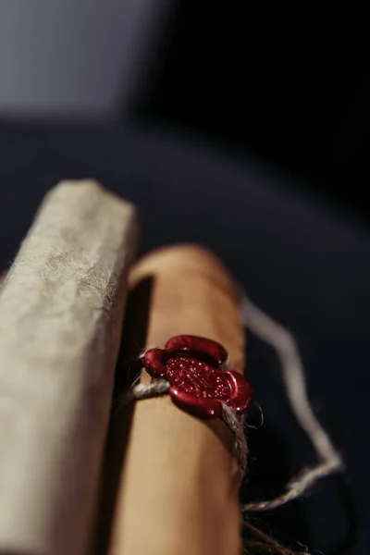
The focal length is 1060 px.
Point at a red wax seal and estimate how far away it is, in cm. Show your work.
Location: (199, 376)
Opposite edges: (151, 349), (247, 407)
Apparent span = sqrt((247 - 151)**2 + (407 - 349)**2) = 112 px
Actual span ~ 2.8 cm
Distance from the camera = focal length * actual span / apparent span = 1060 * 2.8 / 112 = 26.5 cm
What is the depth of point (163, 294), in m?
0.301
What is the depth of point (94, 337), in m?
0.247
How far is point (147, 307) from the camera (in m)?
0.295
